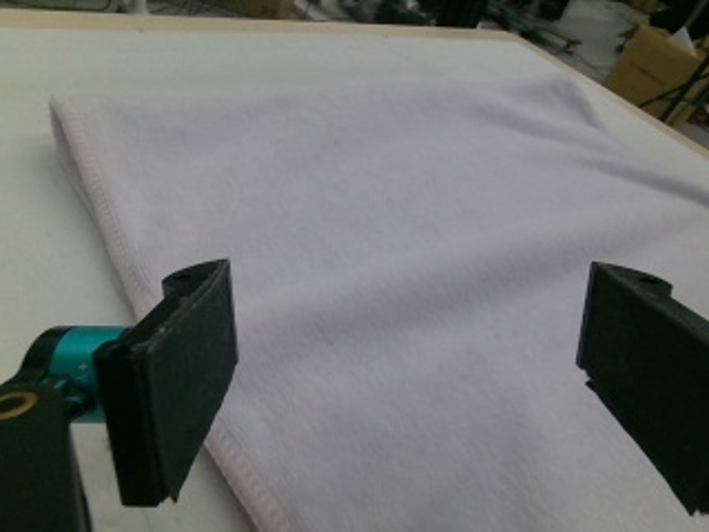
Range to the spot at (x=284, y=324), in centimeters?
16.4 centimeters.
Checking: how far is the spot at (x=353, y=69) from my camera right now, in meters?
0.337 meters.
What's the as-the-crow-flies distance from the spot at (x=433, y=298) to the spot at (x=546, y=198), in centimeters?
12.9 centimeters.
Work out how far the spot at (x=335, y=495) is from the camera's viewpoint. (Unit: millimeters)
128 millimeters.
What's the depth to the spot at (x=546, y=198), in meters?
0.279 meters.
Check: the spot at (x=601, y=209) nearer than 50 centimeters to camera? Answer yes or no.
Yes.
